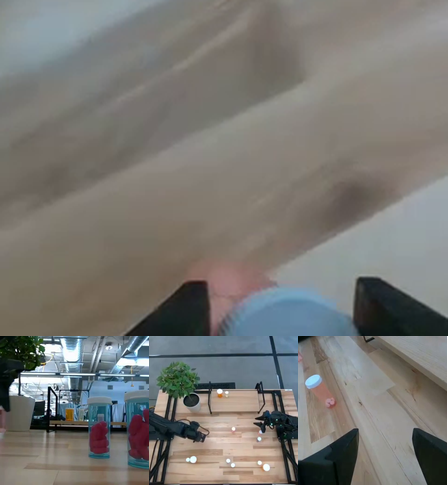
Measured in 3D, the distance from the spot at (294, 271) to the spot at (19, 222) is 7.6 centimetres.
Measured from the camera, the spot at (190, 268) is 16.3 centimetres away.
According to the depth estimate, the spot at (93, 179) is 15.8 centimetres from the camera.
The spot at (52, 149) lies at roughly 15.6 centimetres from the camera.
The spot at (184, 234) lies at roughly 16.3 centimetres from the camera.
